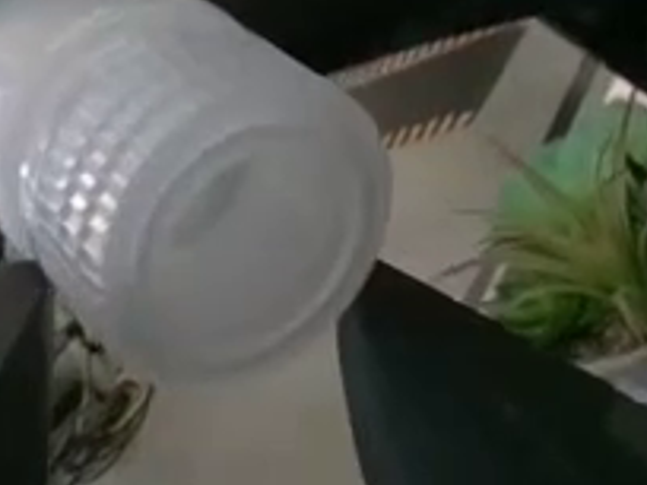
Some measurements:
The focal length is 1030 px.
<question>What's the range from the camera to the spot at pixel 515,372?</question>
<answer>Approximately 8.3cm</answer>
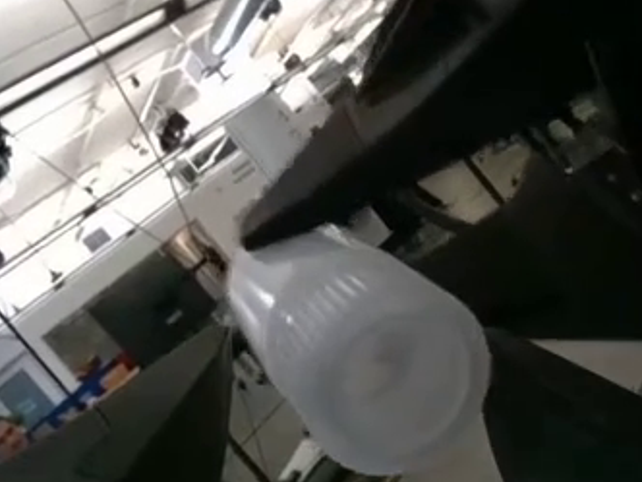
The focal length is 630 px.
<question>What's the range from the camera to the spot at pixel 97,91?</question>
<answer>Approximately 404.4cm</answer>
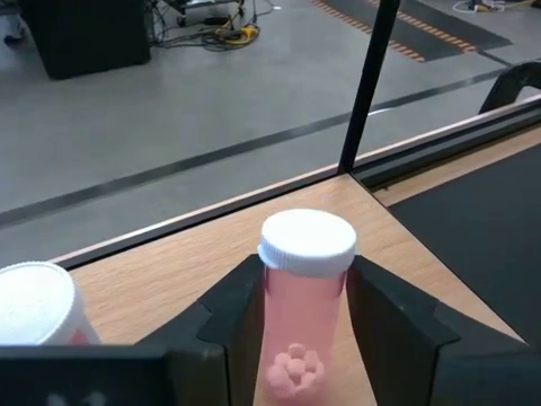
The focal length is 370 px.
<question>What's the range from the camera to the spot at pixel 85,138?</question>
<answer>Approximately 171.0cm</answer>
